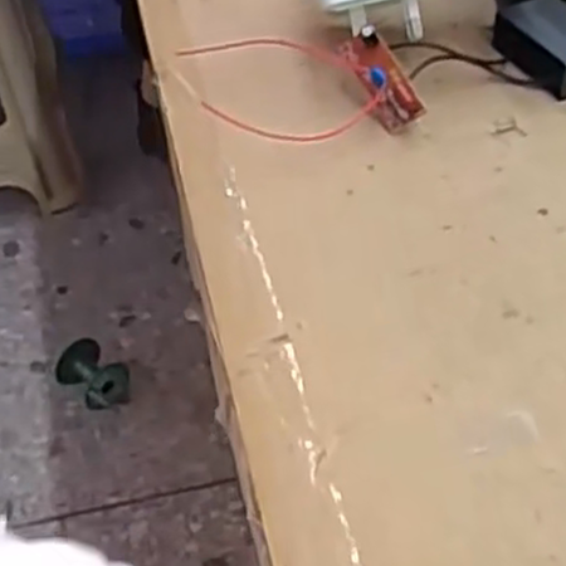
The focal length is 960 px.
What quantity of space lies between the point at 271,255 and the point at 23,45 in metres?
1.138

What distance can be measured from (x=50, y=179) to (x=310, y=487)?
1296mm

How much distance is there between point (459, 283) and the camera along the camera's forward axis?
0.318m

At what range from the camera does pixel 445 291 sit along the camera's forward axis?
12.40 inches

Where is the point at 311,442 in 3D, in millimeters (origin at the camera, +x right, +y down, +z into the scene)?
(8, 45, 273)

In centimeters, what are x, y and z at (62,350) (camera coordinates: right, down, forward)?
(-29.5, 9.1, 129.6)

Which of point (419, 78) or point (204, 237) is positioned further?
point (419, 78)

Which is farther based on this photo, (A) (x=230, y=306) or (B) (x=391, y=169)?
(B) (x=391, y=169)

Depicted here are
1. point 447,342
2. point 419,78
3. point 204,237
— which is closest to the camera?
point 447,342

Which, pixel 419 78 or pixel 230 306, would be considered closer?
pixel 230 306

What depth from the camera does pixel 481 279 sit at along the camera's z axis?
1.048ft

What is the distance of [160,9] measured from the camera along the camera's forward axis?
450mm

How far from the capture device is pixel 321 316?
0.310 meters

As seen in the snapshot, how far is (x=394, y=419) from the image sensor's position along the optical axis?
10.88 inches

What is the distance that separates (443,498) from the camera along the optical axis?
256mm

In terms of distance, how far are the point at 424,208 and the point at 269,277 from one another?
0.209ft

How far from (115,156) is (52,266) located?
29.1 cm

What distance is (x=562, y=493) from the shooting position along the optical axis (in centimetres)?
25.8

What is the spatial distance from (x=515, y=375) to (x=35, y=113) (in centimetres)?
126.5

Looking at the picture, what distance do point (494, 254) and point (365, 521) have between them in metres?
0.118

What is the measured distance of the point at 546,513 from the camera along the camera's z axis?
0.254 m

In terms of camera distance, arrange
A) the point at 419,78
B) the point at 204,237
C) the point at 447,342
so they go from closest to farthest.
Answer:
1. the point at 447,342
2. the point at 204,237
3. the point at 419,78

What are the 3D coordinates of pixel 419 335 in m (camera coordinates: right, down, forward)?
(0.043, 0.017, 0.302)
